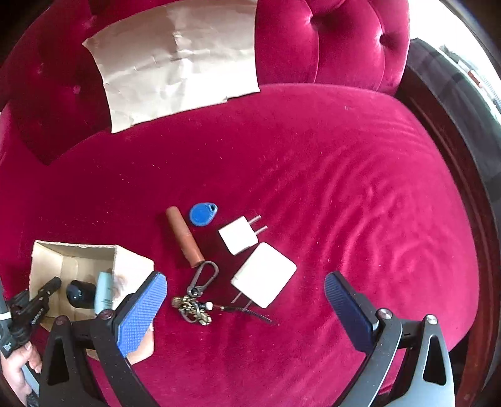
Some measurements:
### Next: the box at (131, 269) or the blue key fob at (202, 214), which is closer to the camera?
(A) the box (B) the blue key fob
(A) the box

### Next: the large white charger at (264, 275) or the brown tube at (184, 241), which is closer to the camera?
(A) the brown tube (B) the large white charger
(B) the large white charger

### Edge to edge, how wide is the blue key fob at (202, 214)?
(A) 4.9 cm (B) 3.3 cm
(B) 3.3 cm

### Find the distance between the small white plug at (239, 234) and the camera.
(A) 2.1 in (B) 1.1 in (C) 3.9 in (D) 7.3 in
(D) 7.3 in

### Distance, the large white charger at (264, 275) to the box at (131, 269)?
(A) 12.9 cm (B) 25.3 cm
(A) 12.9 cm

